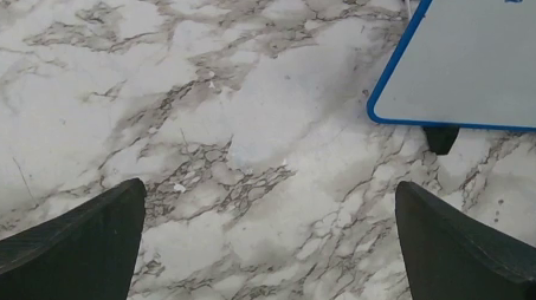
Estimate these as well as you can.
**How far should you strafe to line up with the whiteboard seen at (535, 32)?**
Right 0.188 m

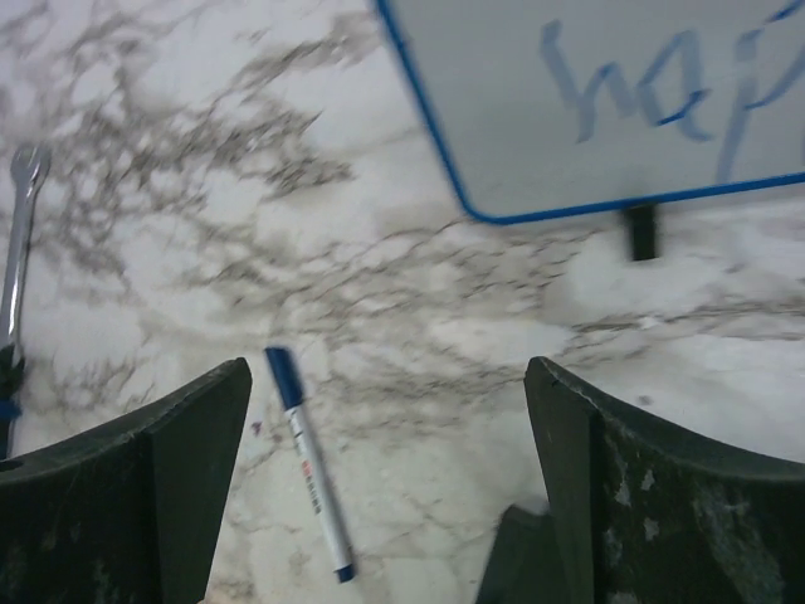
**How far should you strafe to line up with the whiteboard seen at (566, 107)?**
Right 0.068 m

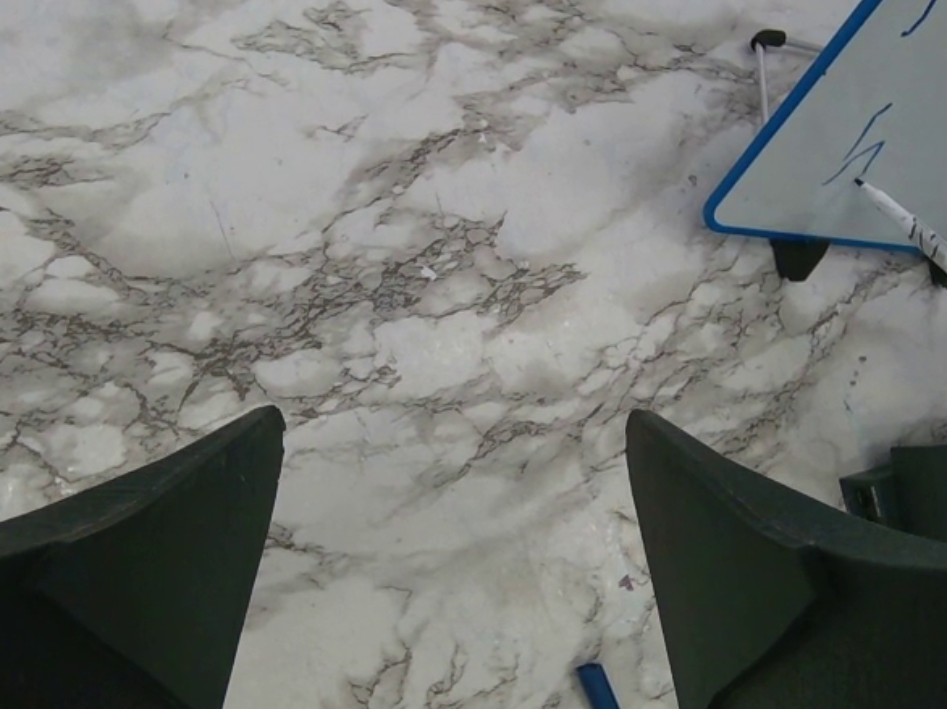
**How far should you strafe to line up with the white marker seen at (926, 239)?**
Right 0.239 m

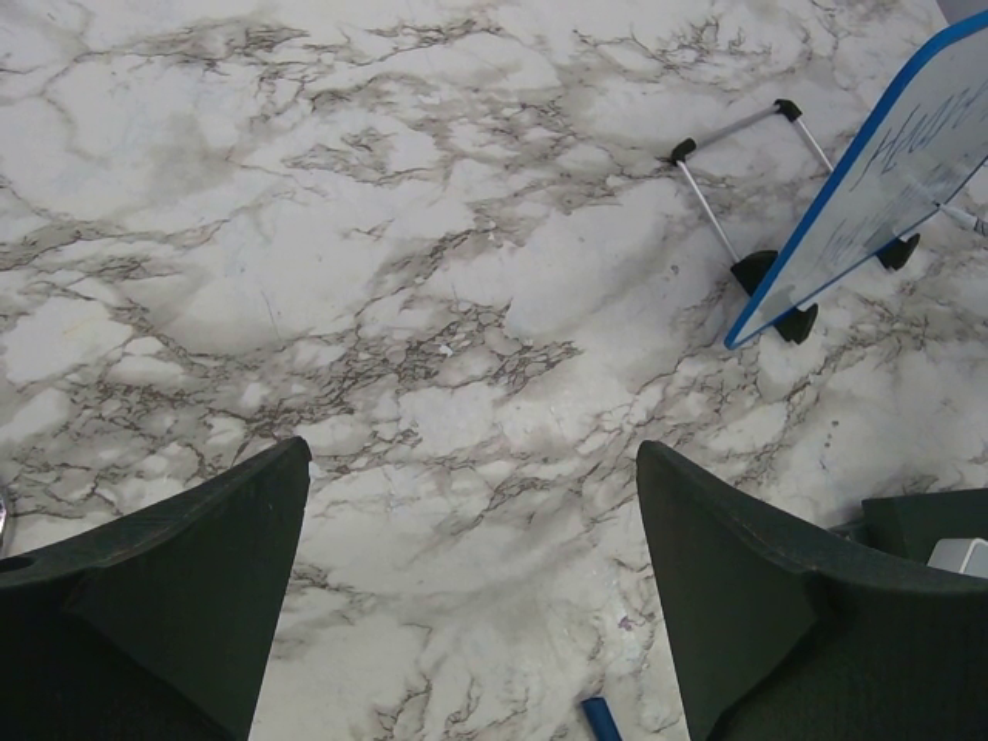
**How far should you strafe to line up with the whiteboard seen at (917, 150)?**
Right 0.242 m

